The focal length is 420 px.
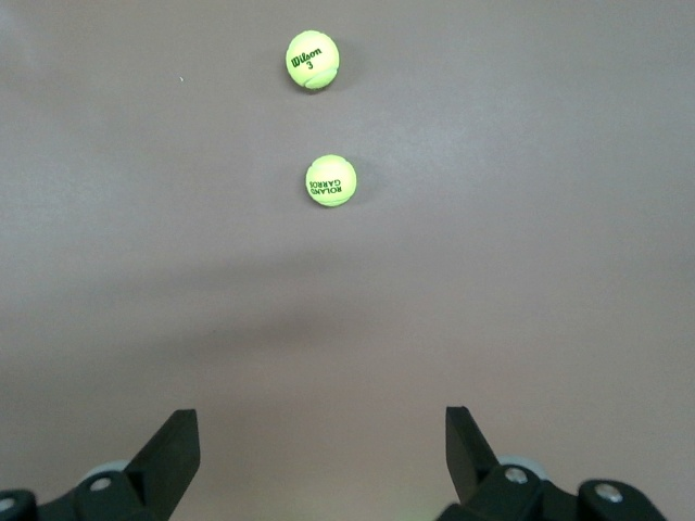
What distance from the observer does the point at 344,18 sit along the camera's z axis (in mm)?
570

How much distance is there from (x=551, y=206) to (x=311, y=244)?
0.354m

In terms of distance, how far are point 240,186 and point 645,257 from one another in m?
0.606

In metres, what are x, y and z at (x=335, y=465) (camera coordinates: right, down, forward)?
(-0.024, 0.324, 0.669)

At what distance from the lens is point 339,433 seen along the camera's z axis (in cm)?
66.0

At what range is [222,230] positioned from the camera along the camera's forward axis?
61.2 centimetres

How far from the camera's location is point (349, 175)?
549 millimetres

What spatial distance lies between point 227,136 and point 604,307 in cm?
61.2

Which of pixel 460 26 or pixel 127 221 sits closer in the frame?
pixel 460 26

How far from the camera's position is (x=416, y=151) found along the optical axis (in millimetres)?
597

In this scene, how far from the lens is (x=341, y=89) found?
58.4 centimetres

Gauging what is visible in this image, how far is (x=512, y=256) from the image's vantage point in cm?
61.9

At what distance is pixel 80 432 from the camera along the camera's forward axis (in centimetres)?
65.9

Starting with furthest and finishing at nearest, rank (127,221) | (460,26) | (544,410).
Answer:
(544,410) > (127,221) > (460,26)

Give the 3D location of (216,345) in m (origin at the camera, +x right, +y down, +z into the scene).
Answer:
(-0.203, 0.127, 0.638)

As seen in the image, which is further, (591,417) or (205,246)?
(591,417)

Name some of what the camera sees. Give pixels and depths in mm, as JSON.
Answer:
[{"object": "ball printed ROLAND GARROS", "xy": [331, 181], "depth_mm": 544}, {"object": "ball printed Wilson", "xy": [312, 59], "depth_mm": 518}]

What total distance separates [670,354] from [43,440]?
990mm
